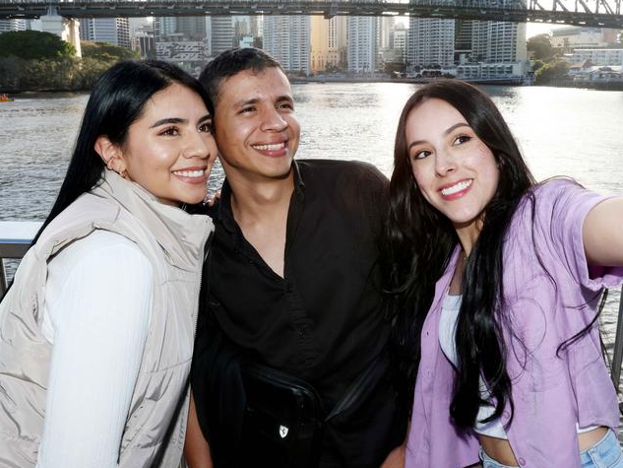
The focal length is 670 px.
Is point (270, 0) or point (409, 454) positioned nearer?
point (409, 454)

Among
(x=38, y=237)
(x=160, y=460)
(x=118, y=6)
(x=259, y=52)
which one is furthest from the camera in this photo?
(x=118, y=6)

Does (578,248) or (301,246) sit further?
(301,246)

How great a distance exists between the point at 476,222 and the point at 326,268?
36 centimetres

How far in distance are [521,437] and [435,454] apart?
29 cm

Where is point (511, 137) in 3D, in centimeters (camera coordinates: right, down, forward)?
(44, -21, 146)

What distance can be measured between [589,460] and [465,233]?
0.51m

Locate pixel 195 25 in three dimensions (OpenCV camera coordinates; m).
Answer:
(-12.53, -22.50, 70.61)

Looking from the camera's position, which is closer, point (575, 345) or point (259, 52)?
point (575, 345)

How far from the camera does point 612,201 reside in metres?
1.19

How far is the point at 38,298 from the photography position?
1128 millimetres

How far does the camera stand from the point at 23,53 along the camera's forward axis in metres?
46.0

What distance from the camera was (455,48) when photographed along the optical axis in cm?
7176

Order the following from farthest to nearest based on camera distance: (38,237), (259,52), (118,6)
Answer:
1. (118,6)
2. (259,52)
3. (38,237)

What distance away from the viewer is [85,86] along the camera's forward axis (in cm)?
4732

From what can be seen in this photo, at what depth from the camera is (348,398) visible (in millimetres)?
1589

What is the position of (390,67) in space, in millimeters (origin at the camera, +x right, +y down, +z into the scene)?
(8270, -17511, 69590)

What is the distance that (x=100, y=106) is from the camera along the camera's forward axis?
1.37m

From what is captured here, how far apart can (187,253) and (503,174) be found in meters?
0.69

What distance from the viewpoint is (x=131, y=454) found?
4.06ft

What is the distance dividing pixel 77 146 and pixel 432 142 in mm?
751

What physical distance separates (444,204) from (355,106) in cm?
3863

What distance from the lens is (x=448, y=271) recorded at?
4.97ft
